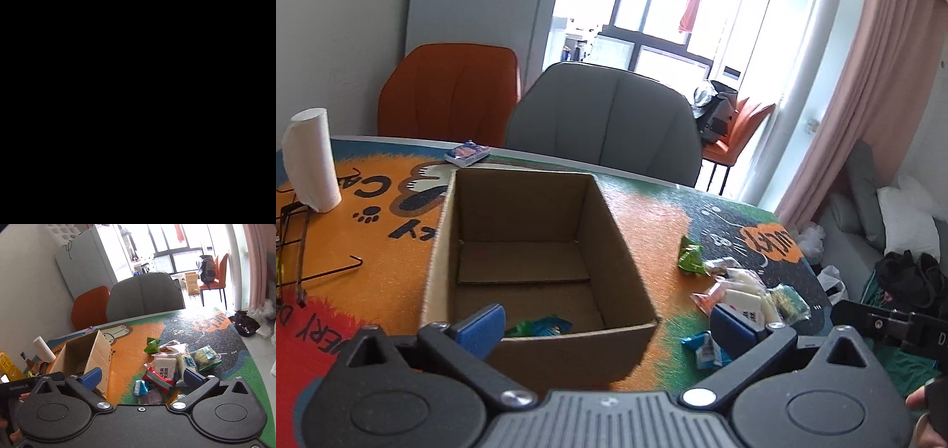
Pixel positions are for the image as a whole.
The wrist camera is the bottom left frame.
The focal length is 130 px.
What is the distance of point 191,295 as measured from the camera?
95.16 inches

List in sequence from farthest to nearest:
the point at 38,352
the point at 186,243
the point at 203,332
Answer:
1. the point at 186,243
2. the point at 38,352
3. the point at 203,332

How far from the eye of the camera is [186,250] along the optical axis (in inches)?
94.41

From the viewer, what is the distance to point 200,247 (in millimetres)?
2252

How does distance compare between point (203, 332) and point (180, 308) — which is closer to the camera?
point (203, 332)

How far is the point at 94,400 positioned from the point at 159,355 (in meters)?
0.265

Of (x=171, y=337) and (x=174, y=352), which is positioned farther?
(x=171, y=337)

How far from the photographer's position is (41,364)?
54.1 centimetres

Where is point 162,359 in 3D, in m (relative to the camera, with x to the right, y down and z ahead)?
(0.049, 0.053, 0.309)

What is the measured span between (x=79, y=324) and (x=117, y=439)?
117.4 centimetres

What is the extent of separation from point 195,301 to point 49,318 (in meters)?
2.261

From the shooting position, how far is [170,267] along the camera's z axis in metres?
2.798

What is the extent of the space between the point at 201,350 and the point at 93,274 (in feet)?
3.419

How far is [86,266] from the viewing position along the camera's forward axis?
91.9cm

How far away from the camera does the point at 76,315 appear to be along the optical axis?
3.417 feet

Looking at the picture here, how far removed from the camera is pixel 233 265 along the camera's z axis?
117.9cm

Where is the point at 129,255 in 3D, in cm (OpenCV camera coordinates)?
(-27.9, -193.2, 257.9)
